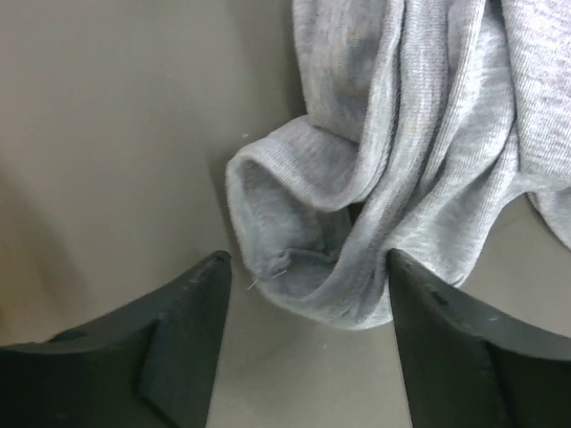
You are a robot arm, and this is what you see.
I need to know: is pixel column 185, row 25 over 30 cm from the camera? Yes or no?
no
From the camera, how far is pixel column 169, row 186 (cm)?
16.1 cm
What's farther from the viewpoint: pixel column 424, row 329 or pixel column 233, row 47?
pixel column 233, row 47
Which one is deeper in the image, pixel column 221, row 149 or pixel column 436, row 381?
pixel column 221, row 149
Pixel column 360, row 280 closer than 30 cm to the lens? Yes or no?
yes
